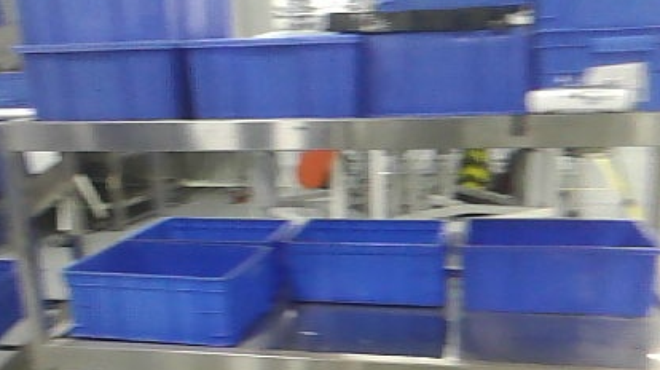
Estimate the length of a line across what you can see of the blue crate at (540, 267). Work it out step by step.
Actual span ~ 41.3 cm
Opposite edges: (464, 266), (655, 269)
Apparent span = sqrt((655 - 464)**2 + (269 - 266)**2) = 191 px
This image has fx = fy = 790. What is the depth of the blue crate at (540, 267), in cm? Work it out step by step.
Depth = focal length * actual span / apparent span = 790 * 41.3 / 191 = 170.8 cm
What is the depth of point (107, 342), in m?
1.793
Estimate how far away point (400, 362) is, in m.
1.579
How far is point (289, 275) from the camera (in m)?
1.995
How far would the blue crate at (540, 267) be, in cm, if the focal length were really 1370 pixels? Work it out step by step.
Depth = focal length * actual span / apparent span = 1370 * 41.3 / 191 = 296.2 cm
